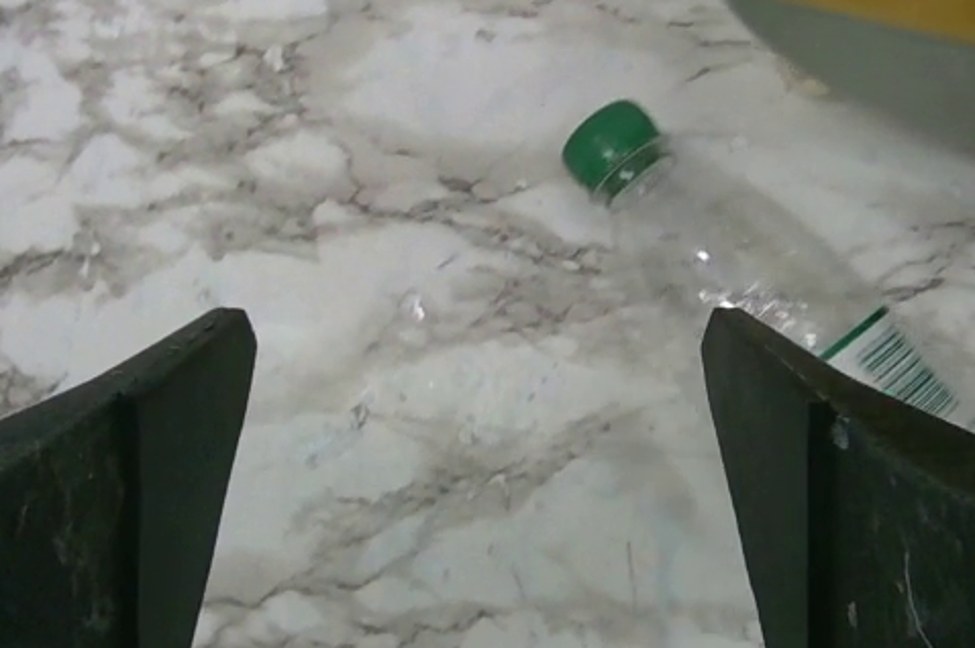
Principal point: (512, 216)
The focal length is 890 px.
<question>position of the bottle wrt camera, x right, y down, z forward, units inches?</question>
<answer>(2.8, 0.5, 12.1)</answer>
